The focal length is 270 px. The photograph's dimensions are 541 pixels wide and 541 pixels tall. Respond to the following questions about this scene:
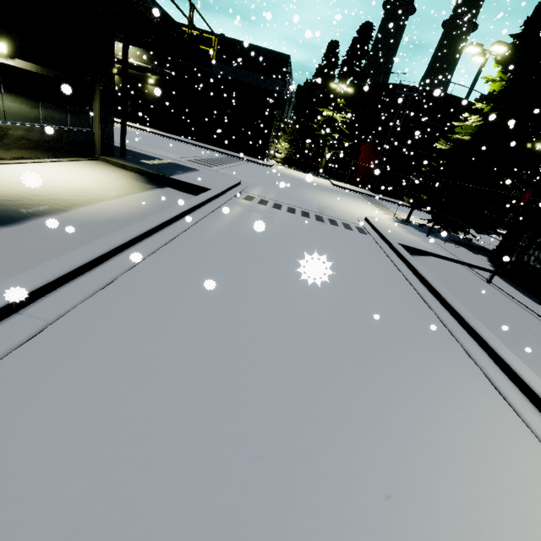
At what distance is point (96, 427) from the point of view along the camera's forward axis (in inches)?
95.6

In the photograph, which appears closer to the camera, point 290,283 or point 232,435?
point 232,435

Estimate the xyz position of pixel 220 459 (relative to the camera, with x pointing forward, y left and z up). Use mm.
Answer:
(2438, 453, -1702)

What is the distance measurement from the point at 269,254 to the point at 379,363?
3856 millimetres

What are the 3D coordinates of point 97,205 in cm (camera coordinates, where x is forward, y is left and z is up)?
(734, 469, 175)

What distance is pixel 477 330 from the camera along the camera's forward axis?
5.64m

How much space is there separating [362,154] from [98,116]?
32849mm

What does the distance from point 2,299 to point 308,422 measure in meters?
3.73

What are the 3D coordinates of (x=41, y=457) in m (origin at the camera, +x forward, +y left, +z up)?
(2.12, 1.80, -1.47)

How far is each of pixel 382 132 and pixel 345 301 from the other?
35.4m

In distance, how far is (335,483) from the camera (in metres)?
2.51

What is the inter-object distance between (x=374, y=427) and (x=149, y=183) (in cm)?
1150

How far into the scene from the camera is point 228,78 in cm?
3053

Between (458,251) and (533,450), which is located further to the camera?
(458,251)

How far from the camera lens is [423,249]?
11.5 meters

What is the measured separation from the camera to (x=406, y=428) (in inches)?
129

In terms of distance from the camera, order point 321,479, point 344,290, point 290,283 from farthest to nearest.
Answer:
point 344,290 > point 290,283 > point 321,479

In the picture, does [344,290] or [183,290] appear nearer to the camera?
[183,290]

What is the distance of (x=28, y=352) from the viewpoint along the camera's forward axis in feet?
9.46

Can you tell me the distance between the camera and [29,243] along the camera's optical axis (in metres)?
5.07

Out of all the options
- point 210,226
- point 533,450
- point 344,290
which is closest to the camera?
point 533,450

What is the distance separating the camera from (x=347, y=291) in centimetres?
638

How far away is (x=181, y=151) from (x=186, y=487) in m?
24.3
